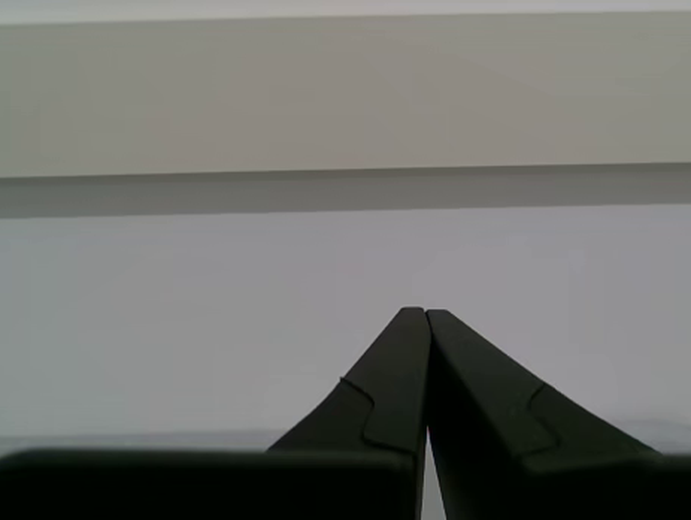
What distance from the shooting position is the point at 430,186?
18.39 inches

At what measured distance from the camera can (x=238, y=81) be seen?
40.0 cm

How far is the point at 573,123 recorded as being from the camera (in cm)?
40.0

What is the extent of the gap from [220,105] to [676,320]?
0.43m

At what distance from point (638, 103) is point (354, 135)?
0.20 m

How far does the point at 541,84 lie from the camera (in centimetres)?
39.0

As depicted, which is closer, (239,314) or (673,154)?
(673,154)

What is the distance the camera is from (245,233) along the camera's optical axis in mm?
491

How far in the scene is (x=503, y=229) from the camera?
479mm

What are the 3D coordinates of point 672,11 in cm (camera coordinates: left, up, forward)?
(-21.9, 16.6, 36.6)

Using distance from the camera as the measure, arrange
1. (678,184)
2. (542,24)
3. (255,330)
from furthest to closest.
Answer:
1. (255,330)
2. (678,184)
3. (542,24)

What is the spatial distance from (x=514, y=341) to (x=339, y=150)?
241 millimetres

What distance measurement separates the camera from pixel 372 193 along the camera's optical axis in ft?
1.55

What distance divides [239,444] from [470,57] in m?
0.41

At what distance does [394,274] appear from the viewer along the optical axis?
0.50 m

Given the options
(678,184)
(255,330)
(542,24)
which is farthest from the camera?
(255,330)

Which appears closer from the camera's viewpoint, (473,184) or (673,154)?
(673,154)

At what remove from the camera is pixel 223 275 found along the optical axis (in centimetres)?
50.7

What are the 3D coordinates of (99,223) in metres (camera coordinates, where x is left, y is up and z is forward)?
(0.206, 0.031, 0.492)

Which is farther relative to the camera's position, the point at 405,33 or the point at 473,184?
the point at 473,184

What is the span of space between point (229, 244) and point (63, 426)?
0.26 metres

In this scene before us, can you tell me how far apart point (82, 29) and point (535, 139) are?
323mm

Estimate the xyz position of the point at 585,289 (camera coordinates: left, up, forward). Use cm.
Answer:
(-21.0, -2.5, 49.6)
